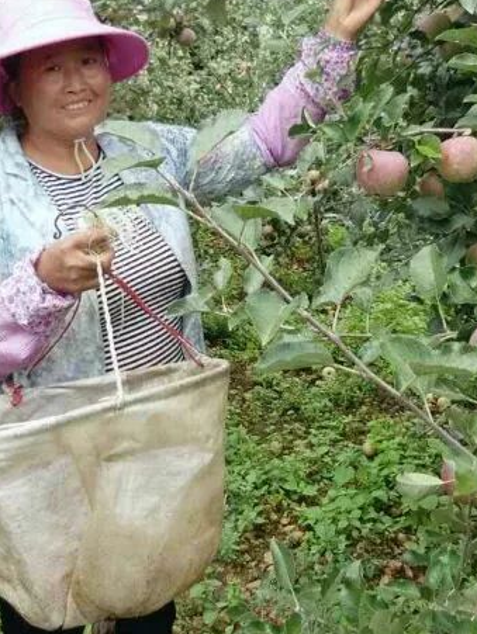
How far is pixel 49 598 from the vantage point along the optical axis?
1.45m

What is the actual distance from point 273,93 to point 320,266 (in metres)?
2.30

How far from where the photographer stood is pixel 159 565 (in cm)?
150

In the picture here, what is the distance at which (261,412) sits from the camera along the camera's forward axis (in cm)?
391

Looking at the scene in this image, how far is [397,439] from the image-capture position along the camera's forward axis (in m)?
3.46

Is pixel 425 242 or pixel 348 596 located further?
pixel 425 242

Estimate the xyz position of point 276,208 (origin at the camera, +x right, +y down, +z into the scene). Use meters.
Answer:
(0.04, -0.11, 1.03)

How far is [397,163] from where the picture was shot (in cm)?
135

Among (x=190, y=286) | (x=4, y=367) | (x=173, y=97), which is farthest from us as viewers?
(x=173, y=97)

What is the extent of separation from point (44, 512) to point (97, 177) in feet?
1.68

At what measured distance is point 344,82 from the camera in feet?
5.05

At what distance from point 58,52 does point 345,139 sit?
1.61 feet

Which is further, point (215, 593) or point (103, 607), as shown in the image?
point (215, 593)

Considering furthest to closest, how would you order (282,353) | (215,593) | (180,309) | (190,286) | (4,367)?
(215,593), (190,286), (4,367), (180,309), (282,353)

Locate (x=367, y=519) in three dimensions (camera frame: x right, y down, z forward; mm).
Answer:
(377, 586, 3016)

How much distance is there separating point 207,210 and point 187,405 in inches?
17.1

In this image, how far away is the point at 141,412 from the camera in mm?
1426

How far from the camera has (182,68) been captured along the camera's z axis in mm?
5108

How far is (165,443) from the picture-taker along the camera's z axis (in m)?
1.47

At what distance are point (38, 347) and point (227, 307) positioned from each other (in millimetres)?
373

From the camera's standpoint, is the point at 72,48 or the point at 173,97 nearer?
the point at 72,48

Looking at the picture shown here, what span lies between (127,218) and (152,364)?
9.2 inches

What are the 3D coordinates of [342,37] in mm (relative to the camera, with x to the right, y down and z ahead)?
(163, -437, 1540)
